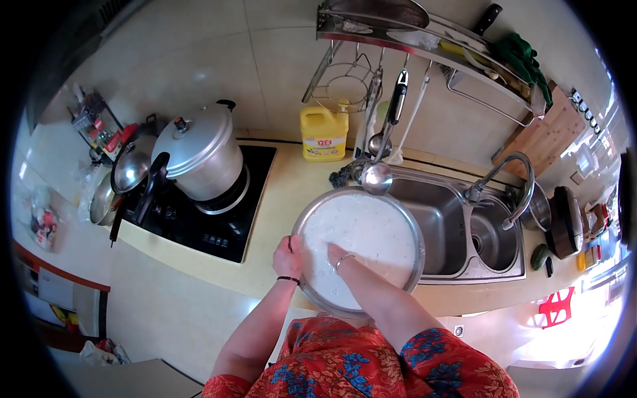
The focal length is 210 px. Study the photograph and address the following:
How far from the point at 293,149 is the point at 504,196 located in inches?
38.91

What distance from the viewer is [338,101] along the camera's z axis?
0.52m

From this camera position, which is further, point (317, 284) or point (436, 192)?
point (436, 192)

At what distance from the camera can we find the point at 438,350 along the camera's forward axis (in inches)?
6.82

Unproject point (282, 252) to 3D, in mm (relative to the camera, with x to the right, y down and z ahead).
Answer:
(-91, 118, 451)

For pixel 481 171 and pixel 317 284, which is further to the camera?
pixel 481 171

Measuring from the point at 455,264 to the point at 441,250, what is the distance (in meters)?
0.14

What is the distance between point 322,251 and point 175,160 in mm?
436

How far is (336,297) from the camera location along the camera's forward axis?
1.465ft

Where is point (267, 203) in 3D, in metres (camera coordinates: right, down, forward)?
(-0.183, 0.009, 0.662)

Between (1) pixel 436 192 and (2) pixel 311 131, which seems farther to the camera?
(1) pixel 436 192

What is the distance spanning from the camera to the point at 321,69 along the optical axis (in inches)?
17.02

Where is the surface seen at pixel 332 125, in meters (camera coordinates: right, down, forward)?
(0.030, -0.222, 0.579)

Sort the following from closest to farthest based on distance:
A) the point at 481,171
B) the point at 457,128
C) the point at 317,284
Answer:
the point at 317,284 < the point at 457,128 < the point at 481,171

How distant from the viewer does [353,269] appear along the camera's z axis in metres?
0.41

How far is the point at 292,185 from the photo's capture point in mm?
694

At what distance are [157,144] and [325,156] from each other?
55.3 centimetres

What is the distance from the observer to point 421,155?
725 mm

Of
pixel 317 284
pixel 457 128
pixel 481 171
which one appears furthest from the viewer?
pixel 481 171

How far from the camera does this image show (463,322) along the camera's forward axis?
1.09 meters

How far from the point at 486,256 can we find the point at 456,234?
0.918ft

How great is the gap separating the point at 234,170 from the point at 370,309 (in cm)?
49.2

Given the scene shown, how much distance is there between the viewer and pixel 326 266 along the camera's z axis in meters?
0.48
